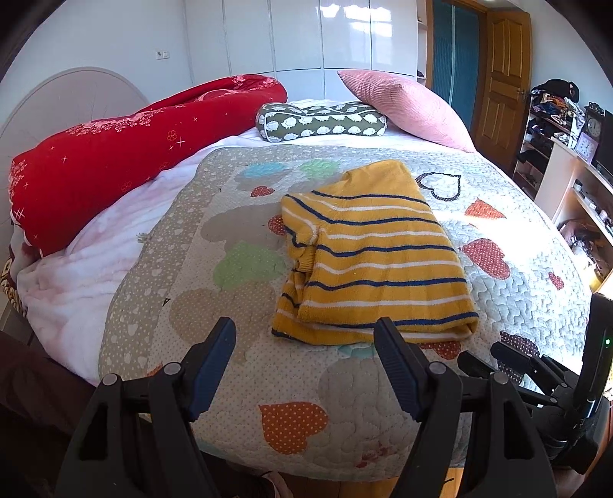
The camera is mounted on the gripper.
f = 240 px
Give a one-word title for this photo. Bedroom
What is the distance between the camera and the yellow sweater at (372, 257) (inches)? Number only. 9.1
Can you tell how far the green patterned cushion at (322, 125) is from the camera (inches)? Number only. 24.6
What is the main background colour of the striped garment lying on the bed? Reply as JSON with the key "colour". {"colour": "yellow"}
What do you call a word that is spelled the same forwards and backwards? It is called a palindrome.
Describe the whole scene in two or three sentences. A bed with a patterned quilt fills most of the view, with a folded striped garment lying on it and pillows and bedding toward the far end. White cupboards and an open wooden door are in the background, with cluttered shelves on the right. Black gripper parts reach in from the bottom of the frame.
